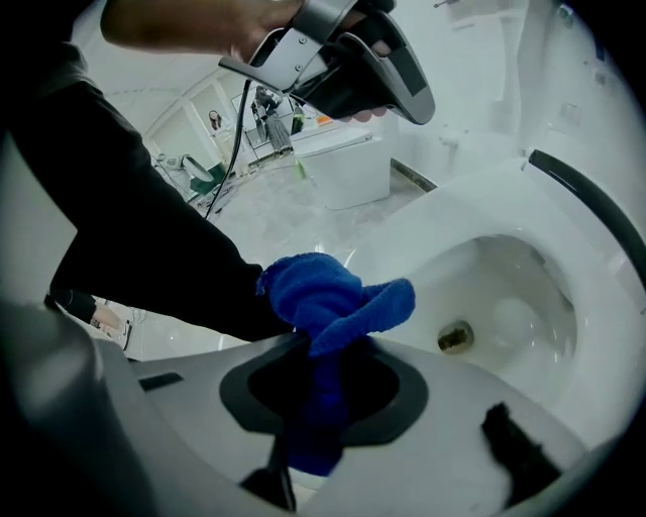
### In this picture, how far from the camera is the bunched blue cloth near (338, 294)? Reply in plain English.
The photo places the bunched blue cloth near (338, 294) at a depth of 101 mm.

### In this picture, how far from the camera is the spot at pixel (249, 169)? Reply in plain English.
The photo places the spot at pixel (249, 169) at a depth of 2815 mm.

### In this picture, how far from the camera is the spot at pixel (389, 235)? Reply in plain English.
The photo places the spot at pixel (389, 235) at a depth of 175 mm.

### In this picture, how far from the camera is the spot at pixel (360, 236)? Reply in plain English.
The photo places the spot at pixel (360, 236) at a depth of 828 mm.

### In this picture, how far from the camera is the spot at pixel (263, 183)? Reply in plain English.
The photo places the spot at pixel (263, 183) at a depth of 1887 mm.

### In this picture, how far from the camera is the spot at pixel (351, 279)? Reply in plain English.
The photo places the spot at pixel (351, 279) at a depth of 107 mm.

